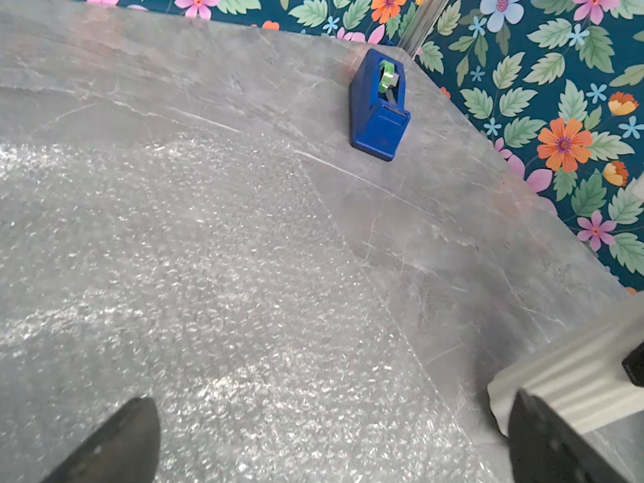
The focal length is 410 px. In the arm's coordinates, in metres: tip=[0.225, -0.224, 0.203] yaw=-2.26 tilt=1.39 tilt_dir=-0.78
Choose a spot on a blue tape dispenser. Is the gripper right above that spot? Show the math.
Blue tape dispenser: at (380, 111)
Spot straight below the gripper: below the picture
Error right in the picture ≈ 0.104 m
Error up in the picture ≈ 0.406 m
Picture right, in the arm's axes = (cos(yaw), sin(yaw)) = (cos(-2.26), sin(-2.26)) = (-0.636, -0.772)
Picture up, in the arm's axes = (-sin(yaw), cos(yaw)) = (0.772, -0.636)
Move = error right * picture right + error up * picture up = 0.104 * (-0.636, -0.772) + 0.406 * (0.772, -0.636) = (0.247, -0.339) m
New position = tip + move = (0.225, -0.224) + (0.247, -0.339) = (0.472, -0.563) m
Distance to move = sqrt(0.247^2 + (-0.339)^2) = 0.419 m
Lined up (within 0.02 m)? 0.419 >= 0.02, so no
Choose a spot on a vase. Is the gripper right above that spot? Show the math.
Vase: at (579, 373)
Spot straight below the gripper: below the picture
Error right in the picture ≈ 0.216 m
Error up in the picture ≈ 0.101 m
Picture right, in the arm's axes = (cos(yaw), sin(yaw)) = (cos(-2.26), sin(-2.26)) = (-0.636, -0.772)
Picture up, in the arm's axes = (-sin(yaw), cos(yaw)) = (0.772, -0.636)
Move = error right * picture right + error up * picture up = 0.216 * (-0.636, -0.772) + 0.101 * (0.772, -0.636) = (-0.059, -0.231) m
New position = tip + move = (0.225, -0.224) + (-0.059, -0.231) = (0.166, -0.455) m
Distance to move = sqrt((-0.059)^2 + (-0.231)^2) = 0.238 m
Lined up (within 0.02 m)? 0.238 >= 0.02, so no
